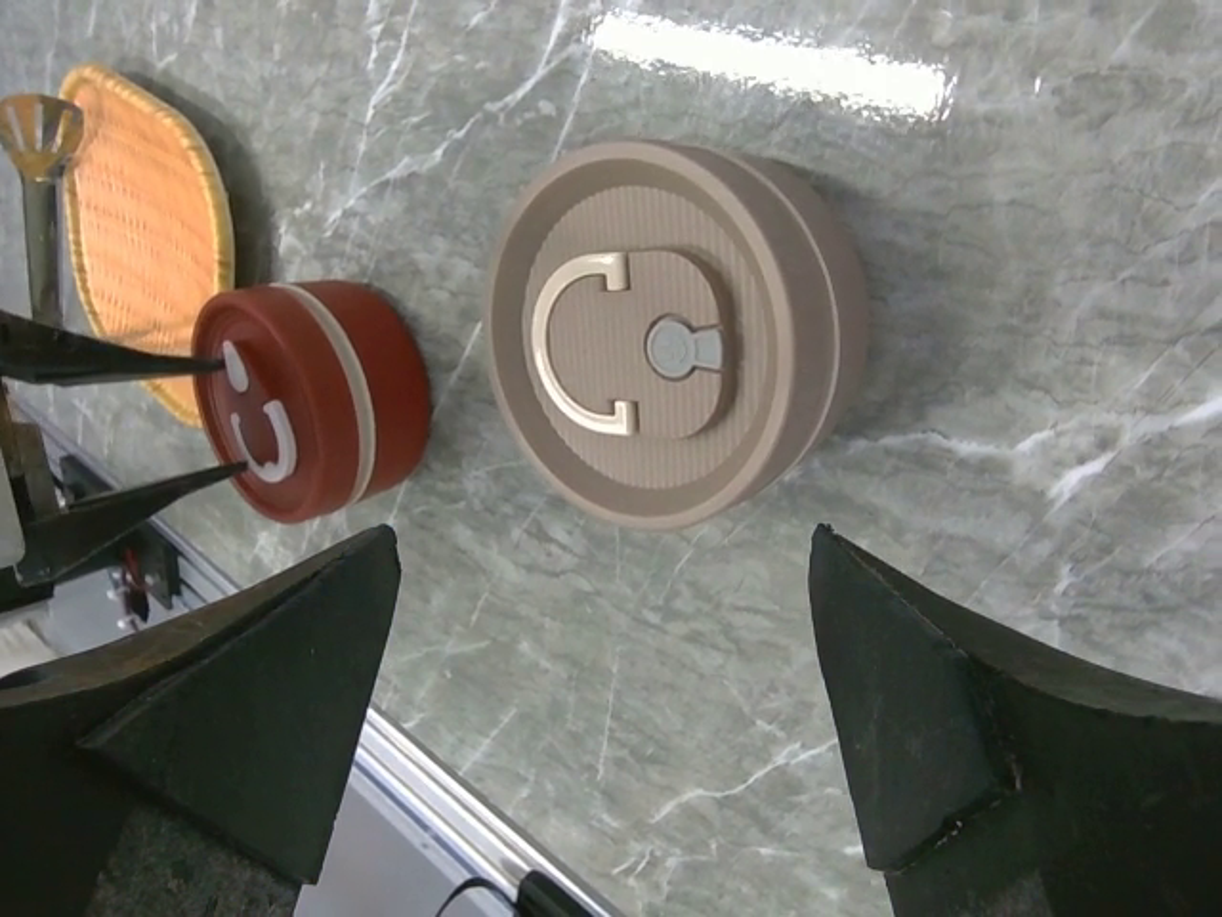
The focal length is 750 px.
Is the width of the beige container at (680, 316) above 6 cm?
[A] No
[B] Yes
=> [B]
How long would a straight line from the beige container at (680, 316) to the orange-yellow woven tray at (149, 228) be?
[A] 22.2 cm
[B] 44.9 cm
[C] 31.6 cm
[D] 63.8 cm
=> [B]
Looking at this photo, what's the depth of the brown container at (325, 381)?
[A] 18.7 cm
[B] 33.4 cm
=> [B]
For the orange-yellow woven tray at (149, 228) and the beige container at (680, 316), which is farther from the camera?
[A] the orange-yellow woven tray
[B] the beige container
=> [A]
